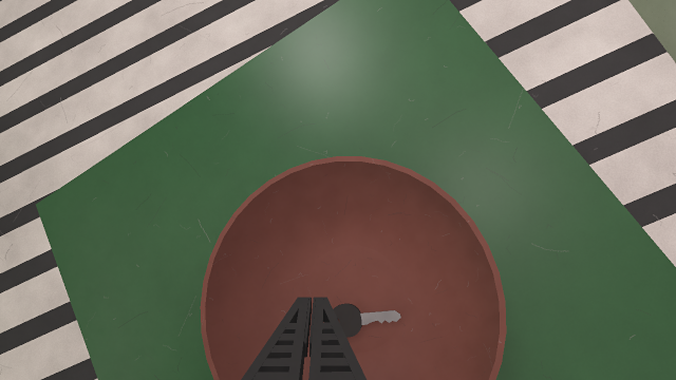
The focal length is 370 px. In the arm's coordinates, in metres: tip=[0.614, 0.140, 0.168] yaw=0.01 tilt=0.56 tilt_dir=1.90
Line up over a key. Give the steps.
Key: at (358, 319)
Going straight down, the gripper lands at: (346, 288)
Error right in the image ≈ 0.008 m
Error up in the image ≈ -0.018 m
Image right, in the arm's axes = (cos(yaw), sin(yaw)) = (cos(0.01), sin(0.01)) = (1.000, 0.010)
Image up, in the arm's axes = (-sin(yaw), cos(yaw)) = (-0.010, 1.000)
Move = error right × image right + error up × image up = 0.008 × (1.000, 0.010) + (-0.018) × (-0.010, 1.000) = (0.008, -0.018) m
Goal = tip + move = (0.614, 0.140) + (0.008, -0.018) = (0.622, 0.122) m
Length of the move = √(0.008² + (-0.018)²) = 0.01970 m
Lined up to begin with (within 0.02 m)? 0.01970 < 0.02, so yes
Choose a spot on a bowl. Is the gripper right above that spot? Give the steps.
Bowl: at (361, 262)
Going straight down, the gripper lands at: (346, 288)
Error right in the image ≈ 0.010 m
Error up in the image ≈ 0.017 m
Image right, in the arm's axes = (cos(yaw), sin(yaw)) = (cos(0.01), sin(0.01)) = (1.000, 0.010)
Image up, in the arm's axes = (-sin(yaw), cos(yaw)) = (-0.010, 1.000)
Move = error right × image right + error up × image up = 0.010 × (1.000, 0.010) + 0.017 × (-0.010, 1.000) = (0.010, 0.017) m
Goal = tip + move = (0.614, 0.140) + (0.010, 0.017) = (0.624, 0.157) m
Length of the move = √(0.010² + 0.017²) = 0.01972 m
Lined up (within 0.02 m)? 0.01972 < 0.02, so yes
